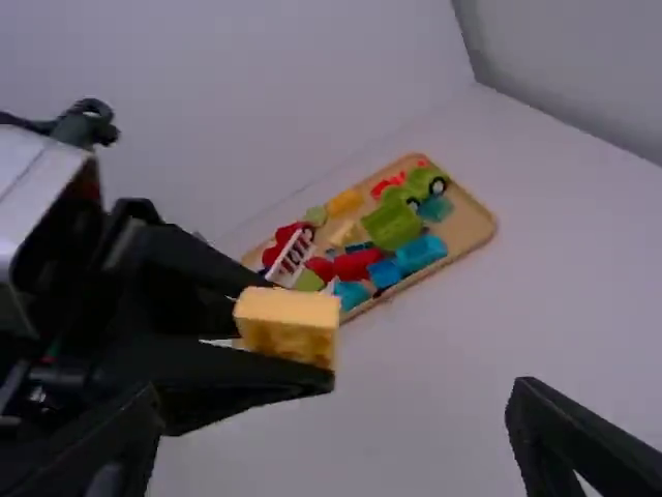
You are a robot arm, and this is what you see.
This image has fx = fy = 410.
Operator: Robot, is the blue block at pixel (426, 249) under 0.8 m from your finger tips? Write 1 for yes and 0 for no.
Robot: 1
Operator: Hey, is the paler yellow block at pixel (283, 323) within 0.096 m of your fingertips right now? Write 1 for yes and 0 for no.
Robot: 1
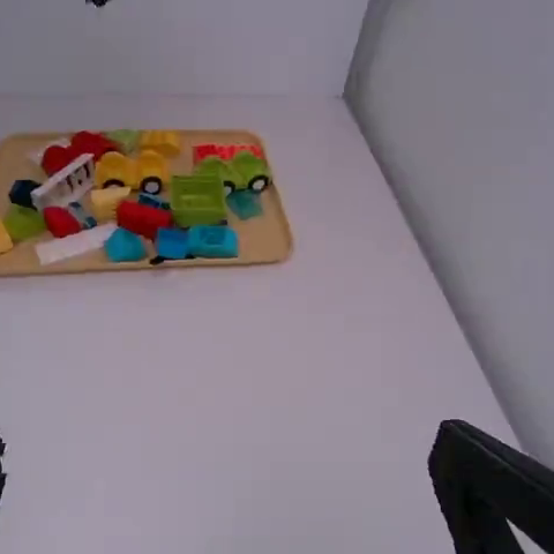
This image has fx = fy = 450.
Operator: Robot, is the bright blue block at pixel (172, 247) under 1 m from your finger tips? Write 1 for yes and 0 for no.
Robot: 1
